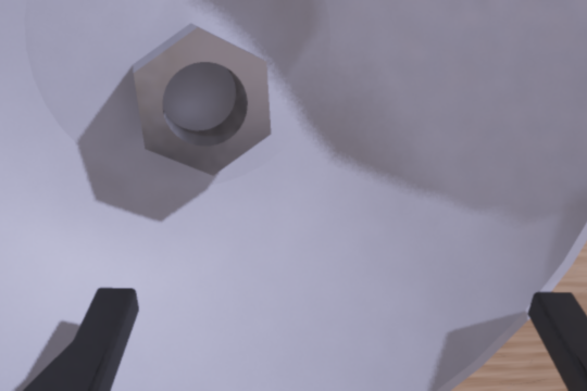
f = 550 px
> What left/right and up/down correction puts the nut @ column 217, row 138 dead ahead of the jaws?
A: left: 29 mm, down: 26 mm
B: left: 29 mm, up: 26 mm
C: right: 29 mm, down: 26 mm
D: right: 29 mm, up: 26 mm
B
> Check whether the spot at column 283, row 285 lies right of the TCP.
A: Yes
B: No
B
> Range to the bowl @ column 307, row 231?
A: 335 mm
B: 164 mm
B
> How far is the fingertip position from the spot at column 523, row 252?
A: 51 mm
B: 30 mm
A
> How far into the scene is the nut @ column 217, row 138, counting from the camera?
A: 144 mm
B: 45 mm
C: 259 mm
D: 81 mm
A
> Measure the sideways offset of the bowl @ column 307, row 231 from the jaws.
left: 5 mm
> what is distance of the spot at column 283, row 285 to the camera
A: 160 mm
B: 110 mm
A
